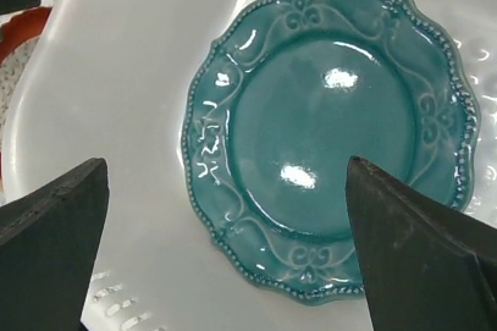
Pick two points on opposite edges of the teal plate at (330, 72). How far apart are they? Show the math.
True size ≈ 19.7 cm
Opposite edges: (210, 230), (443, 31)
Size in the image = √((443 - 210)² + (230 - 31)²) = 306 px
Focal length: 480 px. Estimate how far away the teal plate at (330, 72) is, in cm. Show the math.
Depth = focal length × true size / size in the image = 480 × 19.7 / 306 = 30.9 cm
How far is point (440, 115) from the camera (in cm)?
26.1
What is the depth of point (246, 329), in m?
0.28
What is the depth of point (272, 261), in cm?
30.8
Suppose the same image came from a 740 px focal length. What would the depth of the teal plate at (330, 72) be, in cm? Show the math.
Depth = focal length × true size / size in the image = 740 × 19.7 / 306 = 47.6 cm
